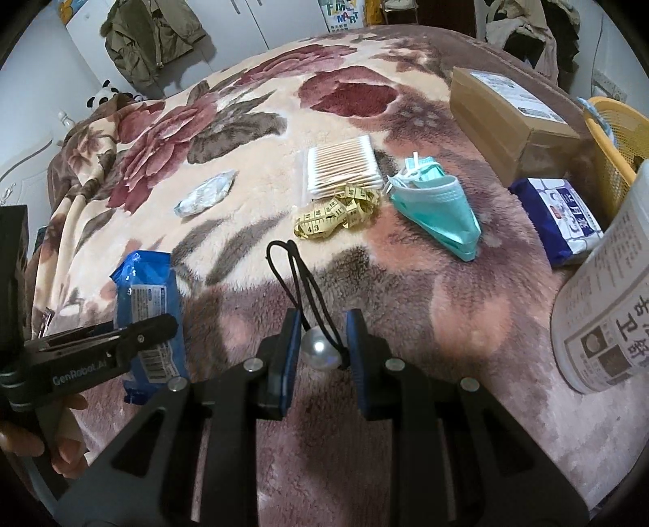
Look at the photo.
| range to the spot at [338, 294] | 19.3 centimeters. |
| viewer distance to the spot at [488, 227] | 17.2 centimeters. |
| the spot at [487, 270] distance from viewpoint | 15.8 centimeters. |
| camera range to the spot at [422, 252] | 18.2 centimeters. |
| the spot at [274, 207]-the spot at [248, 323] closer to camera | The spot at [248, 323]. |
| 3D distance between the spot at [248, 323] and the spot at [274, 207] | 12.4 centimeters. |
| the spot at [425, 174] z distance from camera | 18.6 centimeters. |
